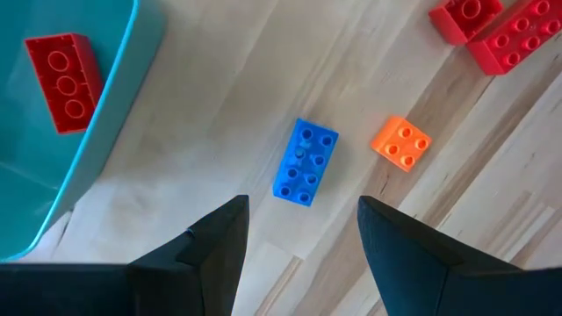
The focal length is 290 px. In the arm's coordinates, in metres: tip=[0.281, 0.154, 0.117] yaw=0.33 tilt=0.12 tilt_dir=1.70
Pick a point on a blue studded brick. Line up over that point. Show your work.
Blue studded brick: pixel (306, 162)
Spot straight below the gripper: (293, 152)
Error right in the image ≈ 0.009 m
Error up in the image ≈ -0.007 m
Image right, in the arm's axes = (cos(yaw), sin(yaw)) = (cos(0.33), sin(0.33)) = (0.946, 0.324)
Image up, in the arm's axes = (-sin(yaw), cos(yaw)) = (-0.324, 0.946)
Move = error right · image right + error up · image up = 0.009 · (0.946, 0.324) + (-0.007) · (-0.324, 0.946) = (0.011, -0.004) m
Goal = tip + move = (0.281, 0.154) + (0.011, -0.004) = (0.292, 0.150) m
Distance to move = √(0.011² + (-0.004)²) = 0.012 m
Already lined up (within 0.02 m)? 0.012 < 0.02, so yes
